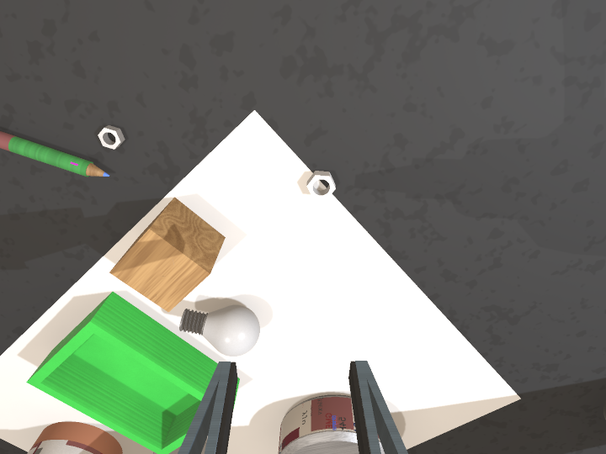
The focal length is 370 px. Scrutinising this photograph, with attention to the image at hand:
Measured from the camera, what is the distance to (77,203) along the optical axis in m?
0.207

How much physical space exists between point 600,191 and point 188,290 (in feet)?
0.718

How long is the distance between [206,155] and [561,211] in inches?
7.51

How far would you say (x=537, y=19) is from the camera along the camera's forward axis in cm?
15.9

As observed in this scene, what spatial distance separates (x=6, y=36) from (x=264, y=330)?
0.672 feet

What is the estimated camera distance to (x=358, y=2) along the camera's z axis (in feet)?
0.517

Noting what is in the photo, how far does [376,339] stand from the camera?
9.83 inches

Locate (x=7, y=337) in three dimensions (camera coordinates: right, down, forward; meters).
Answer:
(-0.204, 0.076, 0.259)

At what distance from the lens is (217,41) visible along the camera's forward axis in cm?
16.6

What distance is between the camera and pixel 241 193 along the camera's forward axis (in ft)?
0.661

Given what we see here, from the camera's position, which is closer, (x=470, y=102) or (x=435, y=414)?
(x=470, y=102)

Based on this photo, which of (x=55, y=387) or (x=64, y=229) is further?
(x=55, y=387)

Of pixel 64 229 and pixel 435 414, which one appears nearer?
pixel 64 229

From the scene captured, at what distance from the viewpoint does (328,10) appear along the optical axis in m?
0.159

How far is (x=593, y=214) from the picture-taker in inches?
7.94

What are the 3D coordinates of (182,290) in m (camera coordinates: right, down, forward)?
(-0.061, 0.032, 0.189)

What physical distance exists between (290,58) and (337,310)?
0.491 ft

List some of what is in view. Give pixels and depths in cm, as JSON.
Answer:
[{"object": "nut", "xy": [321, 192], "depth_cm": 19.6}, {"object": "can", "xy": [320, 427], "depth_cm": 25.3}, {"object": "cube", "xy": [170, 256], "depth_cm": 17.9}, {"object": "bulb", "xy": [225, 328], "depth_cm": 21.5}, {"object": "tray", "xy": [124, 379], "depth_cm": 27.2}]
